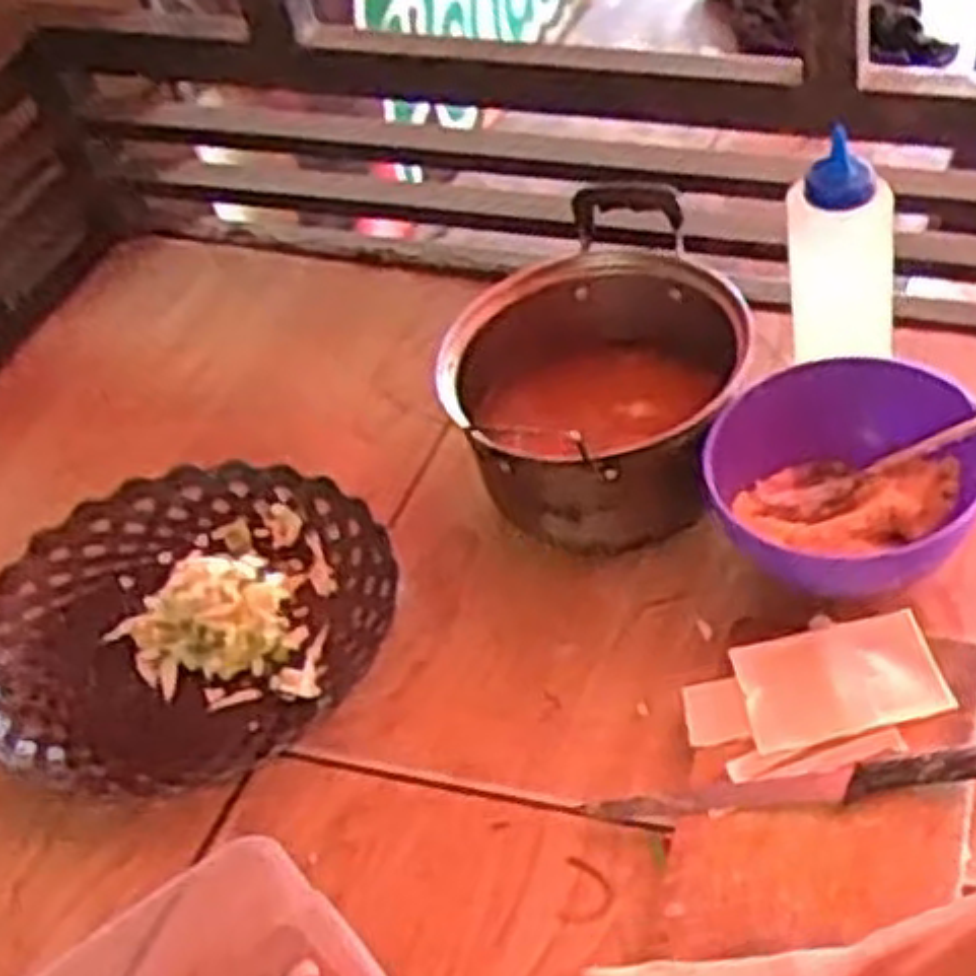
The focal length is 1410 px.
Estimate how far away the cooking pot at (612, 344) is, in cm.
83.8
